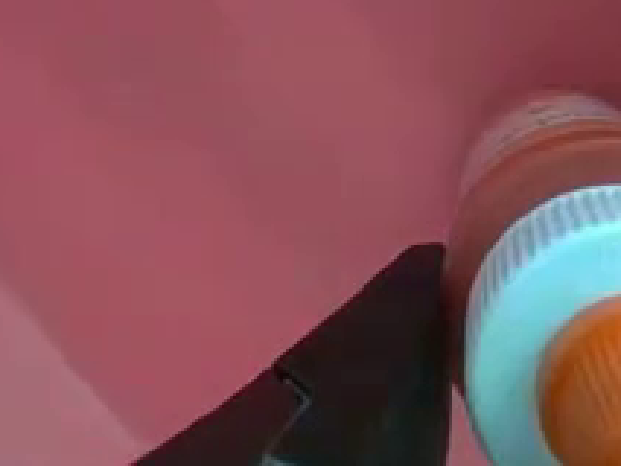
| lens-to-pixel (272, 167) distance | 177 mm |
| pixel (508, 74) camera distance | 164 mm |
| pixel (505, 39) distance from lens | 163 mm |
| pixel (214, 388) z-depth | 188 mm |
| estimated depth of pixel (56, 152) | 186 mm |
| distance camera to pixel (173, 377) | 189 mm |
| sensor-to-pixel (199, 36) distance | 176 mm |
